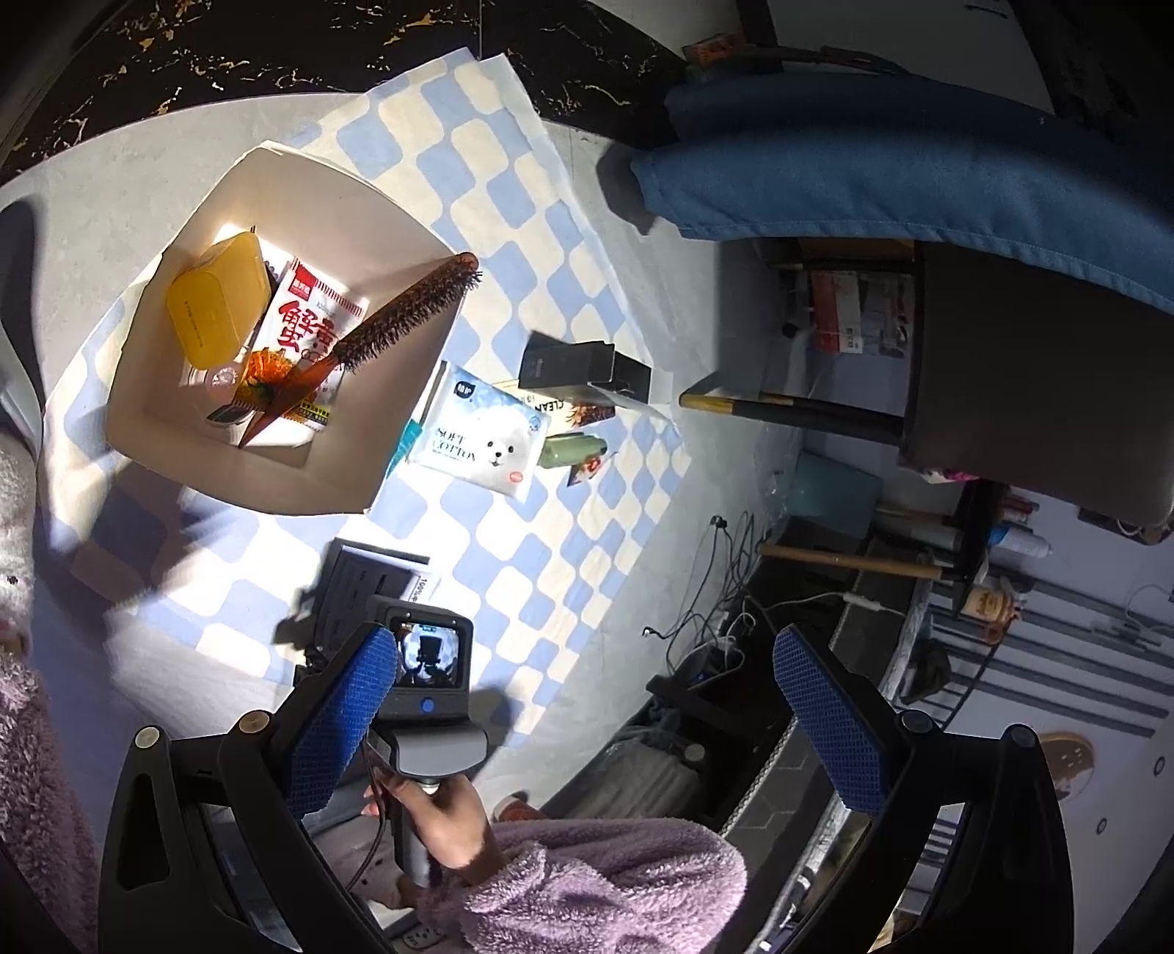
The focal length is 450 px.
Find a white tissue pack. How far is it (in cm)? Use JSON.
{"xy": [476, 436], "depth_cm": 39.7}
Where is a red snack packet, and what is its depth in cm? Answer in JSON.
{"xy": [308, 321], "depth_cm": 24.4}
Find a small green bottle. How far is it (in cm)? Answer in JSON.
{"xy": [568, 448], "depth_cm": 46.2}
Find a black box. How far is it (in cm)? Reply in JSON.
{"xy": [583, 366], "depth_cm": 36.5}
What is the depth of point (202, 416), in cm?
20.7
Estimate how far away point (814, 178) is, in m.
0.298
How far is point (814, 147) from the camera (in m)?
0.274
